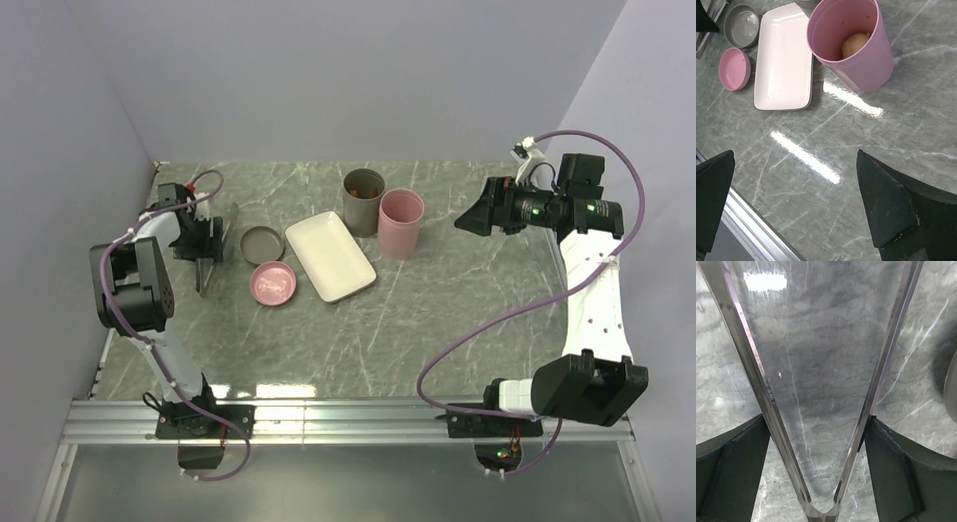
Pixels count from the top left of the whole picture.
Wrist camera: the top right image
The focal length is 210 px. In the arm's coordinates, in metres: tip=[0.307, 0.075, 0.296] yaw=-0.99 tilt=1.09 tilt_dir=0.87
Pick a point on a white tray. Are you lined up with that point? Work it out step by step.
White tray: pixel (784, 60)
Going straight down, the gripper lands at: (875, 158)
Gap right in the image ≈ -0.194 m
Gap up in the image ≈ 0.234 m
Image right, in the arm's axes = (cos(yaw), sin(yaw)) = (cos(-0.99), sin(-0.99)) = (0.549, -0.836)
Image up, in the arm's axes = (-sin(yaw), cos(yaw)) = (0.836, 0.549)
Move = gap right × image right + gap up × image up = -0.194 × (0.549, -0.836) + 0.234 × (0.836, 0.549) = (0.089, 0.291) m
Target = tip + move = (0.307, 0.075) + (0.089, 0.291) = (0.396, 0.366) m
Distance to move = √(0.089² + 0.291²) = 0.304 m
Lined up (within 0.02 m)? 0.304 ≥ 0.02, so no
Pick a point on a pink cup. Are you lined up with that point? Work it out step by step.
Pink cup: pixel (863, 60)
Going straight down, the gripper lands at: (875, 158)
Gap right in the image ≈ 0.017 m, ignoring height (the point only appears left of the landing spot because of the viewpoint)
Gap up in the image ≈ 0.133 m
Image right, in the arm's axes = (cos(yaw), sin(yaw)) = (cos(-0.99), sin(-0.99)) = (0.549, -0.836)
Image up, in the arm's axes = (-sin(yaw), cos(yaw)) = (0.836, 0.549)
Move = gap right × image right + gap up × image up = 0.017 × (0.549, -0.836) + 0.133 × (0.836, 0.549) = (0.121, 0.059) m
Target = tip + move = (0.307, 0.075) + (0.121, 0.059) = (0.428, 0.134) m
Distance to move = √(0.121² + 0.059²) = 0.135 m
Lined up (within 0.02 m)? 0.135 ≥ 0.02, so no
